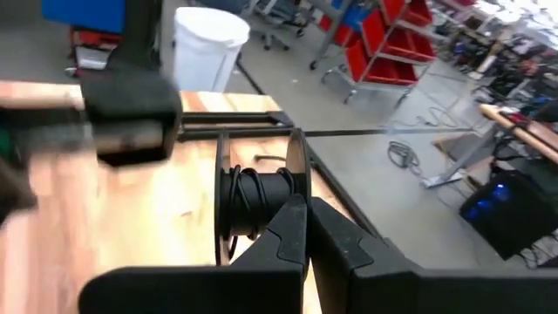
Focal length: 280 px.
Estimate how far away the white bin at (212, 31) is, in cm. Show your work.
Actual size ≈ 36.7 cm
Opposite edges: (176, 48), (239, 51)
Size in pixels = √((239 − 176)² + (51 − 48)²) = 63 px
Distance = focal length × actual size ÷ size in pixels = 280 × 36.7 ÷ 63 = 163.1 cm
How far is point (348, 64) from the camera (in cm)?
319.8
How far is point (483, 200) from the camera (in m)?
2.187
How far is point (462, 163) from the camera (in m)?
2.495
